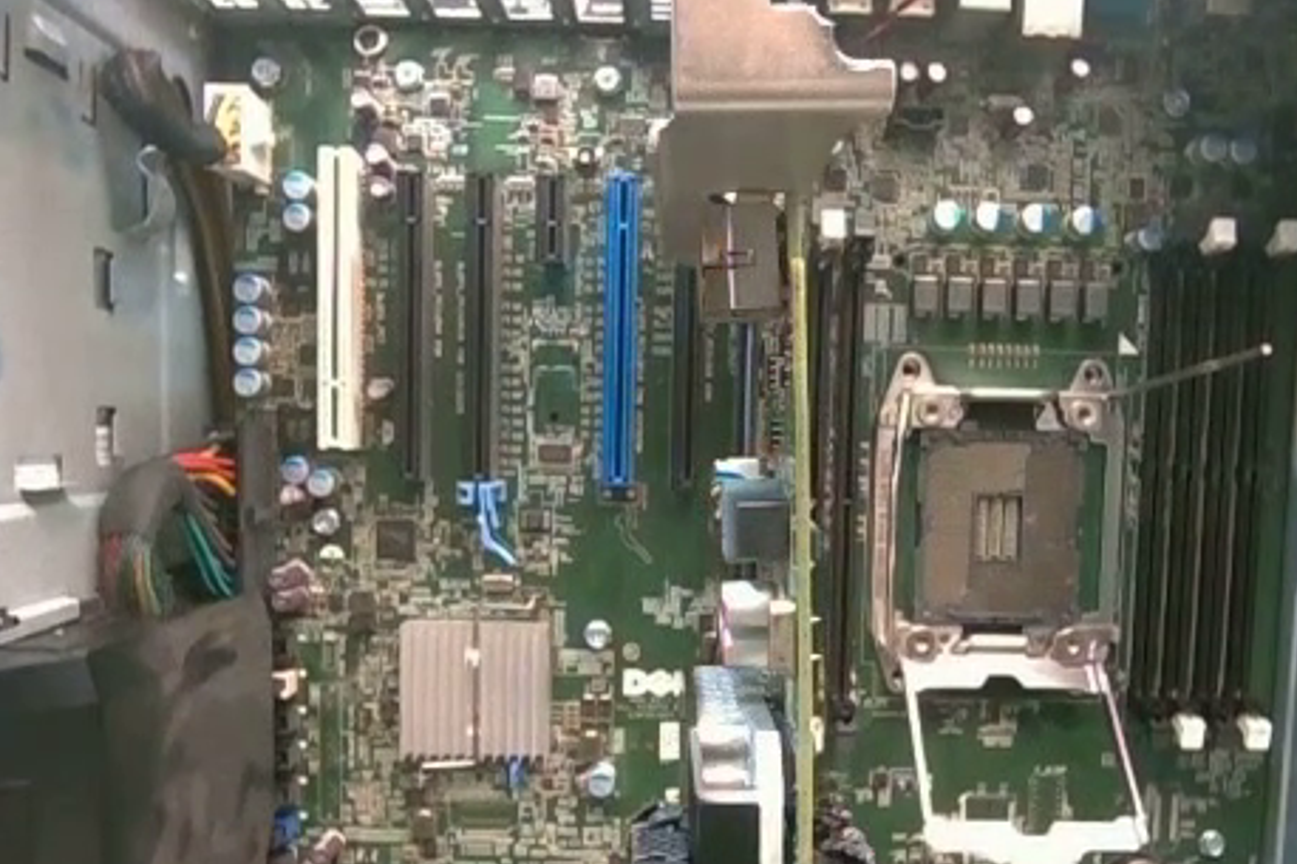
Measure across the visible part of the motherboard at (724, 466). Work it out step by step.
Real size ≈ 30.2 cm
Endpoints: (287, 455), (1281, 481)
Size in the image = sqrt((1281 - 287)^2 + (481 - 455)^2) = 994 px
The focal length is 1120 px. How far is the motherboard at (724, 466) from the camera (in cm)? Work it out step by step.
Depth = focal length * real size / size in the image = 1120 * 30.2 / 994 = 34.0 cm
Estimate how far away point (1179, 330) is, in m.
0.338
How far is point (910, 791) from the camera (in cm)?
34.7
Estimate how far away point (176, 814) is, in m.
0.258
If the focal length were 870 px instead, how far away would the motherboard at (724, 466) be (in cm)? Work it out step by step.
Depth = focal length * real size / size in the image = 870 * 30.2 / 994 = 26.4 cm
